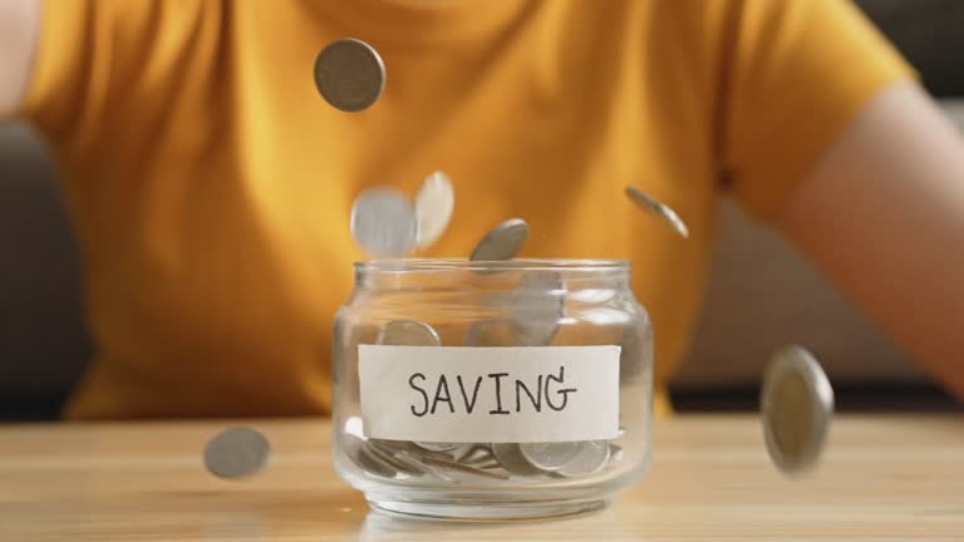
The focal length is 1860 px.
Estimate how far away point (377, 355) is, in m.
0.602
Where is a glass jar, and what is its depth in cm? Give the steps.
Location: (491, 387)
Edge pixels: (333, 392), (652, 382)
Size in pixels = sqrt((652 - 333)^2 + (392 - 382)^2) = 319 px
Physical size: about 10.3 cm
Distance = focal length * physical size / size in pixels = 1860 * 10.3 / 319 = 60.1 cm
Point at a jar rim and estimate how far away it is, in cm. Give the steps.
Location: (491, 265)
Edge pixels: (355, 265), (629, 265)
Size in pixels = 629 - 355 = 274 px
Physical size: about 8.9 cm
Distance = focal length * physical size / size in pixels = 1860 * 8.9 / 274 = 60.4 cm
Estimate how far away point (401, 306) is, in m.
0.614
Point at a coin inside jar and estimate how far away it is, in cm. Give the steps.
Location: (537, 308)
Edge pixels: (532, 345), (542, 271)
Size in pixels = sqrt((542 - 532)^2 + (345 - 271)^2) = 75 px
Physical size: about 2.4 cm
Distance = focal length * physical size / size in pixels = 1860 * 2.4 / 75 = 59.5 cm
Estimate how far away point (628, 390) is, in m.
0.612
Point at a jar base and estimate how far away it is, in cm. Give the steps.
Location: (488, 508)
Edge pixels: (373, 508), (609, 501)
Size in pixels = sqrt((609 - 373)^2 + (508 - 501)^2) = 236 px
Physical size: about 7.7 cm
Distance = focal length * physical size / size in pixels = 1860 * 7.7 / 236 = 60.7 cm
